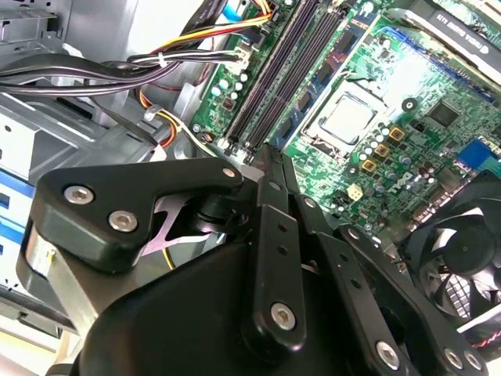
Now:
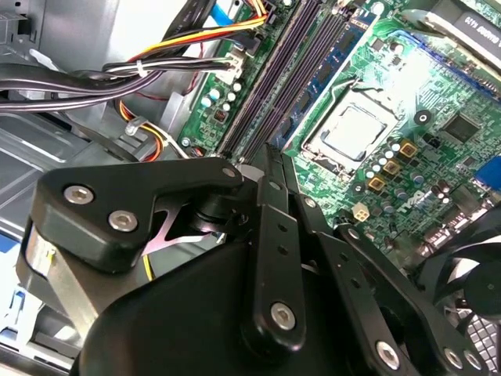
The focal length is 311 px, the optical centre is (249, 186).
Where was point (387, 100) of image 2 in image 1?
[377, 89]
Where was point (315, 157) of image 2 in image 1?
[313, 142]
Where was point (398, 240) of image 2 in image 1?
[390, 219]
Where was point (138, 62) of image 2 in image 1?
[160, 53]
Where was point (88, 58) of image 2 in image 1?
[108, 51]
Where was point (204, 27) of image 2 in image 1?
[217, 23]
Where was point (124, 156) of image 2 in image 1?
[145, 137]
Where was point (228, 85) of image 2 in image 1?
[235, 76]
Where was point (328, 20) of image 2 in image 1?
[324, 18]
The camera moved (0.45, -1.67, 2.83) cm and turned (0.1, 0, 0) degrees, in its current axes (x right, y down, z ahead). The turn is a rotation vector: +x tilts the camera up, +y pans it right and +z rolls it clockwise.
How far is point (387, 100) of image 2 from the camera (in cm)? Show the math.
Same point in image 1: (377, 89)
Lens distortion: small
With the camera's turn undone = (377, 89) rotated by (-0.1, 0, 0) degrees = (377, 90)
Shift in x = 377 - 387 = -10 px
Pixels from centre = 377 - 249 = 128 px
Depth = (focal length * move right - pixels from centre * move ahead) / shift = (311 * 0.45 - 128 * 2.83) / (-10) = (139.95 - 362.24) / (-10) = -222.29 / (-10) = 22.2 cm
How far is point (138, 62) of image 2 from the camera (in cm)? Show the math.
Same point in image 1: (160, 53)
Lens distortion: small
With the camera's turn undone = (160, 53) rotated by (-0.1, 0, 0) degrees = (160, 54)
Shift in x = 160 - 138 = 22 px
Pixels from centre = 160 - 249 = -89 px
Depth = (focal length * move right - pixels from centre * move ahead) / shift = (311 * 0.45 - (-89) * 2.83) / 22 = (139.95 - (-251.87)) / 22 = 391.82 / 22 = 17.8 cm
